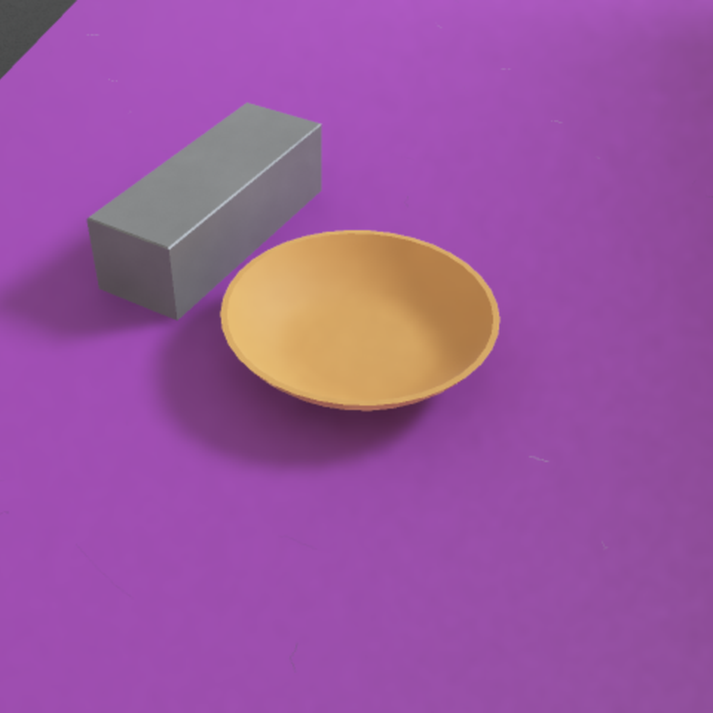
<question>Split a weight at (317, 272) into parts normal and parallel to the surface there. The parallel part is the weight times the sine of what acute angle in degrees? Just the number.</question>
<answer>41</answer>
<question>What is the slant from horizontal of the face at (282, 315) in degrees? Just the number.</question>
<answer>28</answer>
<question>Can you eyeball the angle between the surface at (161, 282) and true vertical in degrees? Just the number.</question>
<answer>0</answer>
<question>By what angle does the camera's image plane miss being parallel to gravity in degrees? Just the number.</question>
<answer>41</answer>
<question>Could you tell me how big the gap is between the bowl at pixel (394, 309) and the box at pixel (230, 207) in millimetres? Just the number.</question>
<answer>25</answer>
